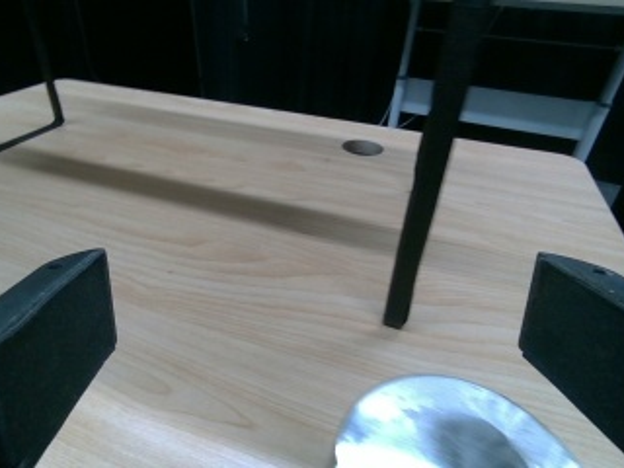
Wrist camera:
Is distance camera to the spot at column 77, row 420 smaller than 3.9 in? no
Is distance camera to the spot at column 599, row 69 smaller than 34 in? no
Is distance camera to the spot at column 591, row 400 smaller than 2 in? no
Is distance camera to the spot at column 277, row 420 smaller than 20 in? yes
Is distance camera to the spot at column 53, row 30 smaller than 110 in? yes
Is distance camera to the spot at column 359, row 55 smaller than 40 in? no
